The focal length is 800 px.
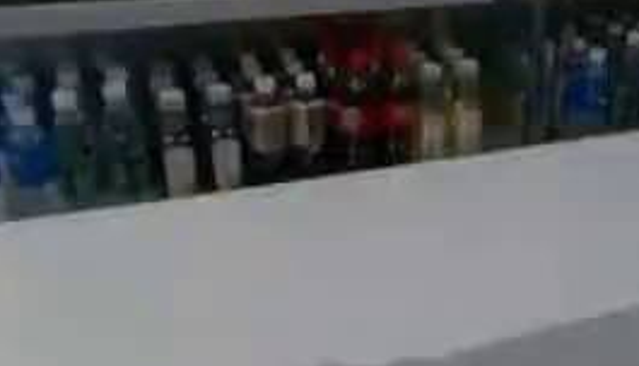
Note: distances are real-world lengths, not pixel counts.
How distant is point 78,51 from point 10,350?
1040 mm

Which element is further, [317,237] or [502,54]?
[502,54]

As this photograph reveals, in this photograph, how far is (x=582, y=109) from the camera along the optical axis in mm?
1448

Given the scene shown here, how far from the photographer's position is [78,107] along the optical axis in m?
1.195

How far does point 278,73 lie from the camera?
4.395ft

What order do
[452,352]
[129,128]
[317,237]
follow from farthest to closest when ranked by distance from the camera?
[129,128]
[317,237]
[452,352]

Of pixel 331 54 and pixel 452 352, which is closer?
pixel 452 352

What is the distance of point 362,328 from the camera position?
38.4cm

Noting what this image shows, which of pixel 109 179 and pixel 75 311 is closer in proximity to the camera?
pixel 75 311

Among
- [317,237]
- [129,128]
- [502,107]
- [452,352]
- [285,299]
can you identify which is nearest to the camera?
[452,352]

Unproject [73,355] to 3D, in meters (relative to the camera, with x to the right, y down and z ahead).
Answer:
(-0.112, 0.080, 0.374)

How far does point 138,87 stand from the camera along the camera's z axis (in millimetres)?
1308

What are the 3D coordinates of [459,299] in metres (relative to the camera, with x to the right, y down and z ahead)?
(0.072, 0.060, 0.402)

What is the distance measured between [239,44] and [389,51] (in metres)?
0.273

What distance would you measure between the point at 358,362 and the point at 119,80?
3.130 ft

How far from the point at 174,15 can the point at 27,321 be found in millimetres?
841

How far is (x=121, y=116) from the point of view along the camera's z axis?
122.5 centimetres

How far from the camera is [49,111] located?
4.123 ft

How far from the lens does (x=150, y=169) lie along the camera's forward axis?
4.216 feet

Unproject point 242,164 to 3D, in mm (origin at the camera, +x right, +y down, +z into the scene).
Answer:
(-121, -27, 1323)

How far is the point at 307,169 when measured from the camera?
4.400 ft

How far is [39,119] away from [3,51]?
20.3 cm

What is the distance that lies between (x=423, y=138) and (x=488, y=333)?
1019 mm
